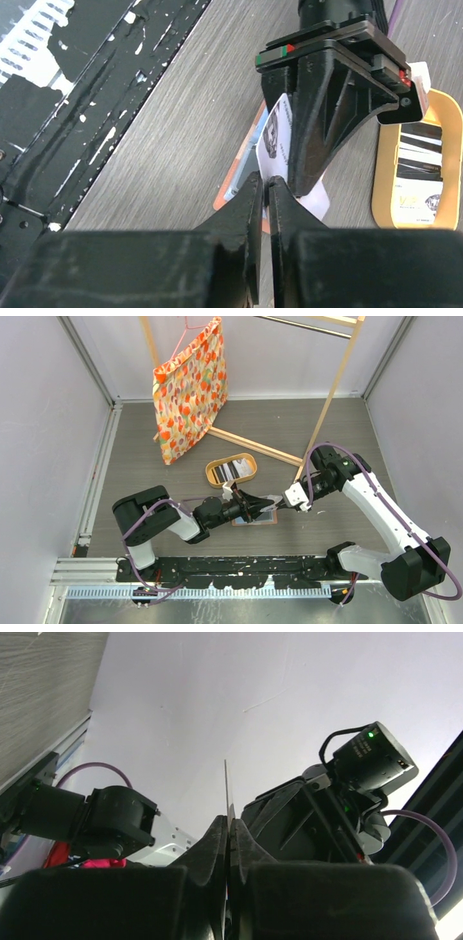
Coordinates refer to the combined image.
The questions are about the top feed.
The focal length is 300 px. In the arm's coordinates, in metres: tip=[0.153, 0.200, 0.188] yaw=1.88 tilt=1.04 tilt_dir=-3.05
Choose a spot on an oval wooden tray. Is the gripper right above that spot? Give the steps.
Oval wooden tray: pixel (455, 149)
Going straight down, the gripper lands at: (207, 183)
Gap right in the image ≈ 0.307 m
Gap up in the image ≈ 0.044 m
Image right, in the arm's axes = (cos(yaw), sin(yaw)) = (cos(1.88), sin(1.88)) = (-0.304, 0.953)
Image up, in the arm's axes = (-sin(yaw), cos(yaw)) = (-0.953, -0.304)
Move = gap right × image right + gap up × image up = 0.307 × (-0.304, 0.953) + 0.044 × (-0.953, -0.304) = (-0.135, 0.279) m
New position = tip + move = (0.153, 0.200) + (-0.135, 0.279) = (0.018, 0.479) m
Distance to move = √((-0.135)² + 0.279²) = 0.310 m
Lined up (within 0.02 m)? 0.310 ≥ 0.02, so no
